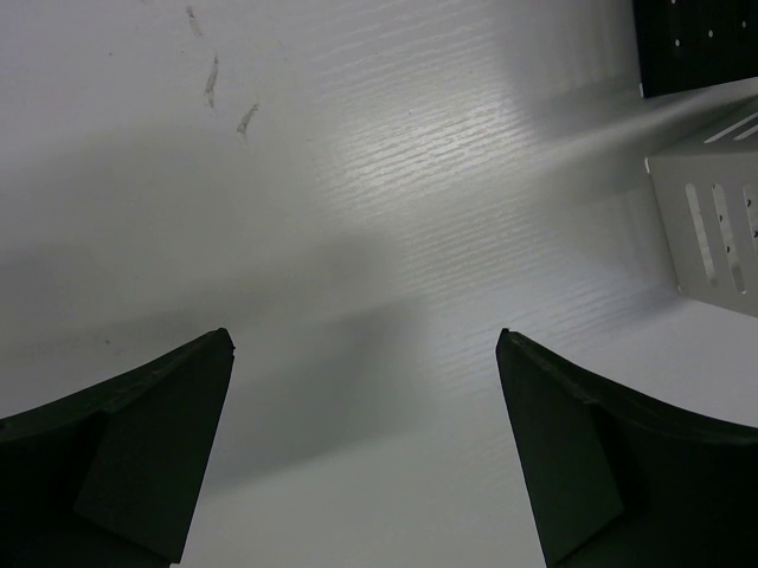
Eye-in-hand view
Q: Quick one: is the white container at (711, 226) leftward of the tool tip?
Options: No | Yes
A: No
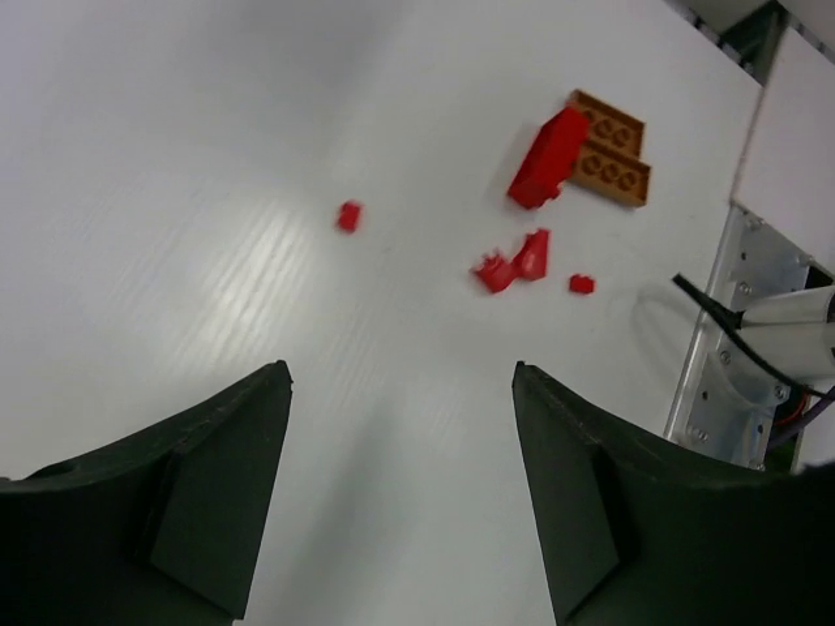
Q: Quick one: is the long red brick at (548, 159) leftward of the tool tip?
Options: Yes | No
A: No
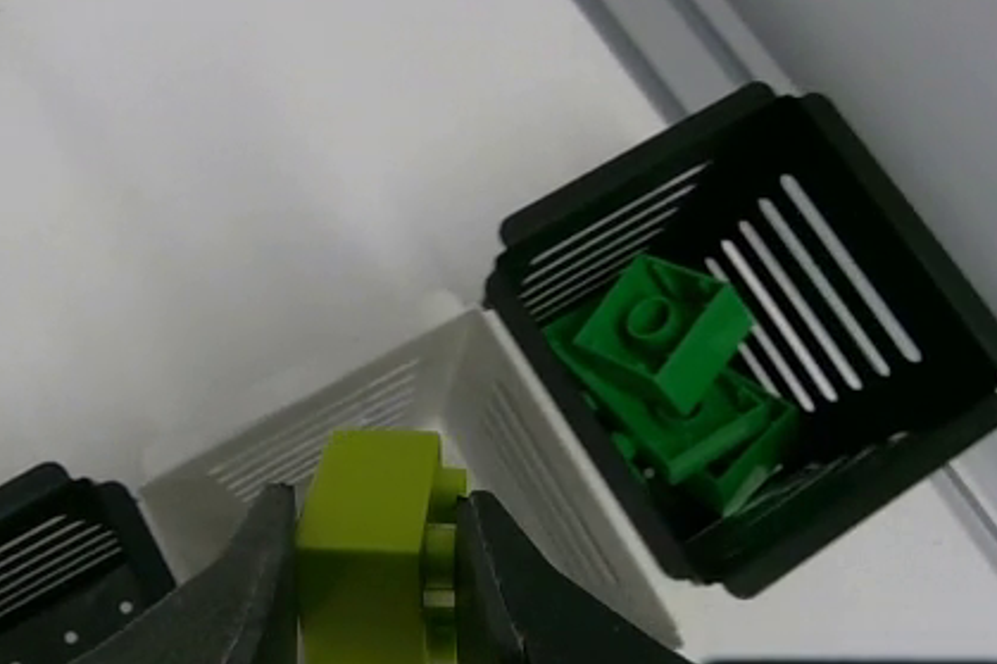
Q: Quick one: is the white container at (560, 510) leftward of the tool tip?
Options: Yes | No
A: No
